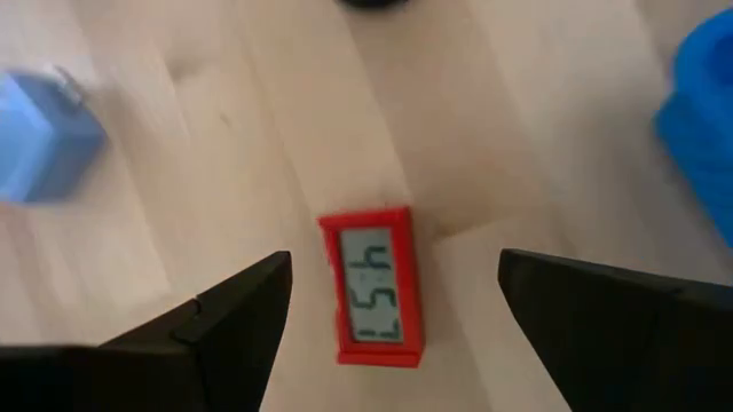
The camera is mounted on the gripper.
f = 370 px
Input: How far would the fingers have to move in a straight line to touch the red tag at (372,285)?
[1] 0.076 meters
[2] 0.035 meters
[3] 0.051 meters
Output: [3] 0.051 meters
